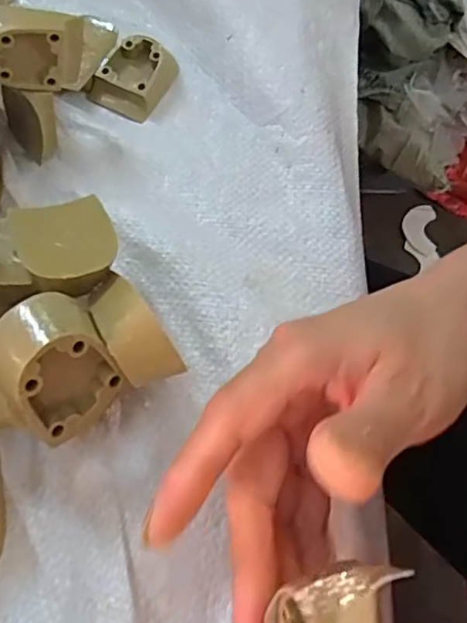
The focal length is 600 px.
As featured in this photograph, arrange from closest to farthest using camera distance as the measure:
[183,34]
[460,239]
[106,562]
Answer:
[106,562]
[183,34]
[460,239]

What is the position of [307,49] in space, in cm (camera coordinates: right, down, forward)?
(4.8, -16.9, 36.3)

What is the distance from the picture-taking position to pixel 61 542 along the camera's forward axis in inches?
10.29

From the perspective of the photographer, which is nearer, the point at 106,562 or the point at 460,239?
the point at 106,562

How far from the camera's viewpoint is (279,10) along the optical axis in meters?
0.363

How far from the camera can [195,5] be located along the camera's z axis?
36.6cm

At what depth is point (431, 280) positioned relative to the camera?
0.780 ft

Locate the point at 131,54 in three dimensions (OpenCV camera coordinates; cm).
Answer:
(-6.5, -16.2, 35.4)

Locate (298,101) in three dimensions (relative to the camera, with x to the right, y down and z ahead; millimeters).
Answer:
(39, -125, 341)

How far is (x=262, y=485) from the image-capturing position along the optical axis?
21.3 centimetres

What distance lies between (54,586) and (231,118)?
0.810 ft

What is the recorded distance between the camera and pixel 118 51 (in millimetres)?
352

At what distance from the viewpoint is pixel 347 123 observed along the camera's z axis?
37.8cm

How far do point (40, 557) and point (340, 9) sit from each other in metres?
0.373

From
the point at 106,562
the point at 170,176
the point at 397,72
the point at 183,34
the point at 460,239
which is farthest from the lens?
the point at 460,239

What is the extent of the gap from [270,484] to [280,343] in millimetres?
46

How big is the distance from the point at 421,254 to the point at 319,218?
878 mm

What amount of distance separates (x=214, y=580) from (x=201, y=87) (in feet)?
0.858

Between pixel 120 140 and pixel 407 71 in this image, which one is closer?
pixel 120 140

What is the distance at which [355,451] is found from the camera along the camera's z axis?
0.171 metres

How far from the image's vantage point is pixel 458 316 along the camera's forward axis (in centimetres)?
22.5

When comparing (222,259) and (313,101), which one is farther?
(313,101)

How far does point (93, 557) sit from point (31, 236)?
0.125m
